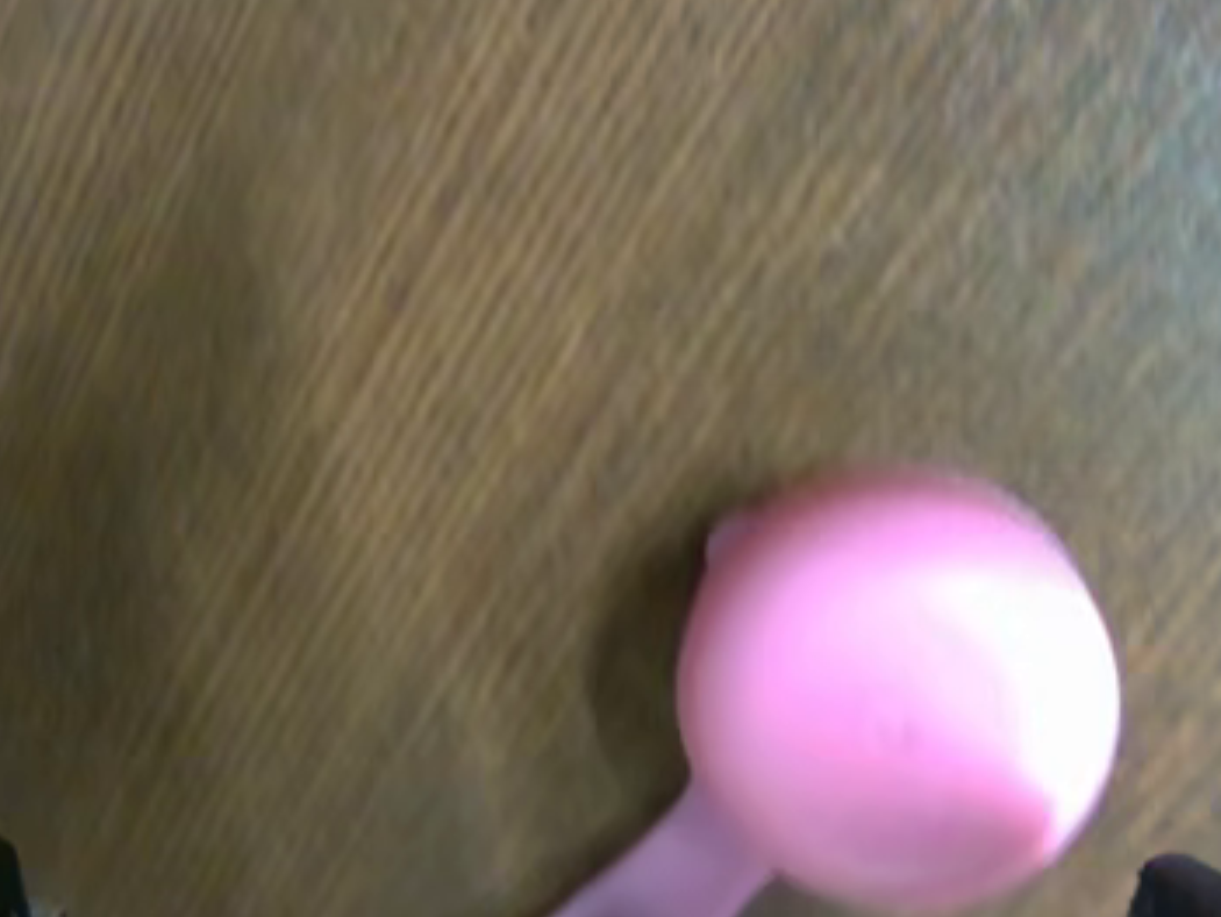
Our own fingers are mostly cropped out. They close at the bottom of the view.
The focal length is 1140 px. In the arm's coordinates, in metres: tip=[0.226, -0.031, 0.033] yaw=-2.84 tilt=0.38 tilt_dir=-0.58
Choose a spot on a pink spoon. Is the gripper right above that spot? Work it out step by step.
Pink spoon: pixel (894, 685)
Spot straight below the gripper: (678, 728)
Offset right in the picture: about 0.025 m
Offset up in the picture: about 0.013 m
Picture right, in the arm's axes = (cos(yaw), sin(yaw)) = (cos(-2.84), sin(-2.84)) = (-0.955, -0.297)
Picture up, in the arm's axes = (-sin(yaw), cos(yaw)) = (0.297, -0.955)
Move = offset right * picture right + offset up * picture up = 0.025 * (-0.955, -0.297) + 0.013 * (0.297, -0.955) = (-0.020, -0.020) m
Goal = tip + move = (0.226, -0.031) + (-0.020, -0.020) = (0.206, -0.051) m
Distance to move = sqrt((-0.020)^2 + (-0.020)^2) = 0.028 m
Lined up (within 0.02 m)? 0.028 >= 0.02, so no
